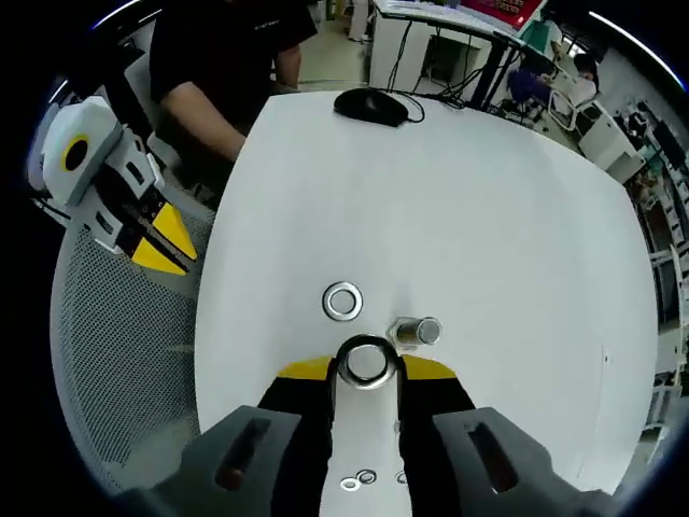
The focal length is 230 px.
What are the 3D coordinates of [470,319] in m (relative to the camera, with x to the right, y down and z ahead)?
(0.113, 0.062, 0.202)

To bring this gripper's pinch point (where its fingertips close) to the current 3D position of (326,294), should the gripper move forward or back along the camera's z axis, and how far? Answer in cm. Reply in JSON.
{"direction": "forward", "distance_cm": 7.8}

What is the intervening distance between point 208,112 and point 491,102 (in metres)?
2.036

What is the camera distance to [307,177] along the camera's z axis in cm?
25.2

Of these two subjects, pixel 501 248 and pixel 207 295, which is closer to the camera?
pixel 207 295

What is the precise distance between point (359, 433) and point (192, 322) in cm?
21.3

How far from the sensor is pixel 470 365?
186mm

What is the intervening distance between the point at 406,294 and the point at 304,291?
0.314 ft

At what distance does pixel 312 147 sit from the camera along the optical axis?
271 millimetres

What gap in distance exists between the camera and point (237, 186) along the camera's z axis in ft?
0.809

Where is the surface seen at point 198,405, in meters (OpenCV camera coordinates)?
(-0.168, 0.156, 0.156)

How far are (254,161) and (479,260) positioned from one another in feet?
0.997

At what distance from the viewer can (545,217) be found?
0.829 ft

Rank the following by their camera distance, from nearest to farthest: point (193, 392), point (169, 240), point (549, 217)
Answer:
point (169, 240) → point (193, 392) → point (549, 217)

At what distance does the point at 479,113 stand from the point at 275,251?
1.424ft

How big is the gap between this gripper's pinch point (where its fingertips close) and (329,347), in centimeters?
7.6

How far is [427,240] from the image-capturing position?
229mm

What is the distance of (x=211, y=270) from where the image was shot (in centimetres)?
20.8

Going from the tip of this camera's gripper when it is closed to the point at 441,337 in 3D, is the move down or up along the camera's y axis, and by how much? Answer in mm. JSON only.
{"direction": "down", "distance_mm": 20}

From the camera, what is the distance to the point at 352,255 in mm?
220

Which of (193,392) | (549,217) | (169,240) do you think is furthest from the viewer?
(549,217)

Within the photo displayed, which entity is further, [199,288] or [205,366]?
[199,288]

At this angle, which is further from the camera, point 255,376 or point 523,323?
point 523,323

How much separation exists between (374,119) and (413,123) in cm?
6.4

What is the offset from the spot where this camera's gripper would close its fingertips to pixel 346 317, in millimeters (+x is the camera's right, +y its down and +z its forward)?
(-22, -2, 71)

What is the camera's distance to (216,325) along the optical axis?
189 mm

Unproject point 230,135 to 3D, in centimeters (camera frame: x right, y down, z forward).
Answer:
(-29.2, -28.1, 40.7)
